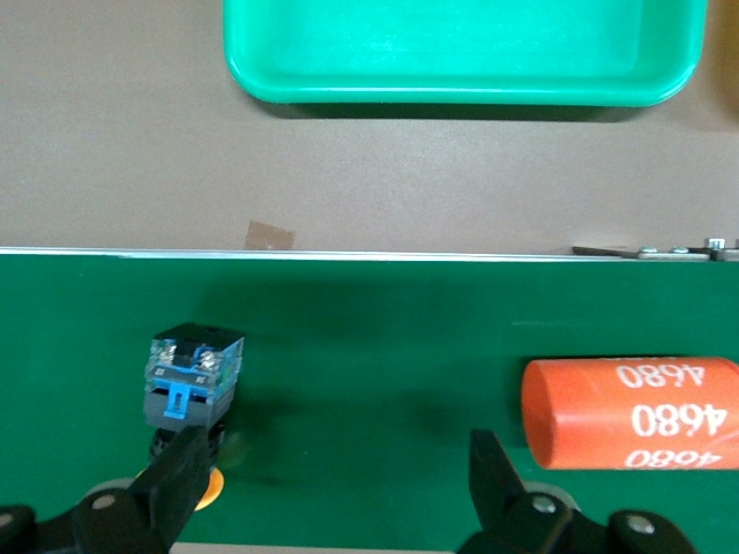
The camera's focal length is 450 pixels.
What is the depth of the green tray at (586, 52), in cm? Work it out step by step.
True span ≈ 24.9 cm
Edge pixels: (225, 53), (699, 53)
Span in the image = 699 - 225 = 474 px
Distance = focal length · true span / span in the image = 450 · 24.9 / 474 = 23.6 cm
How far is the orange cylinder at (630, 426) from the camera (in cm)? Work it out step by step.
True span ≈ 4.5 cm
Edge pixels: (630, 358), (630, 468)
Span in the image = 468 - 358 = 110 px
Distance = focal length · true span / span in the image = 450 · 4.5 / 110 = 18.4 cm
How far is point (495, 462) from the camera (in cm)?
12.4
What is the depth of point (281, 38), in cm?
25.9
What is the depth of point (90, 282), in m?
0.213
